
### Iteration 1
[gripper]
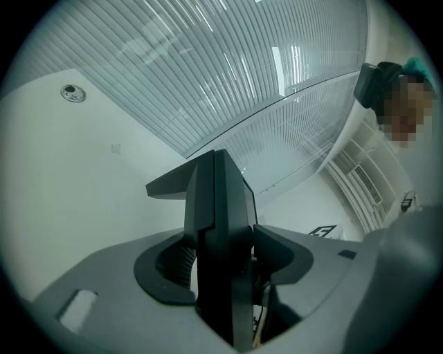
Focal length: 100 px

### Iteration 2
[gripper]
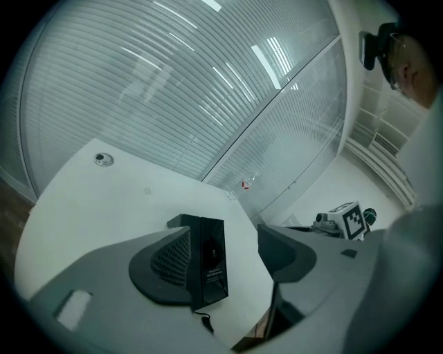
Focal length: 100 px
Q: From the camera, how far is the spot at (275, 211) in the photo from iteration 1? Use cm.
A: roughly 211.6 cm
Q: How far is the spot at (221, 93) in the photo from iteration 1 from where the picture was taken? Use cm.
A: roughly 32.1 cm
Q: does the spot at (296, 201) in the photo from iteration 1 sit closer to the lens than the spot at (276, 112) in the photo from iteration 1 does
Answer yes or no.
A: no
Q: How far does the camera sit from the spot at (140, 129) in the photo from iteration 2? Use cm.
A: roughly 32.0 cm
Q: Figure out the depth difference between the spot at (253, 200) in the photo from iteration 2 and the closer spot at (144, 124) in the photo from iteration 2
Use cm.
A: roughly 73.9 cm
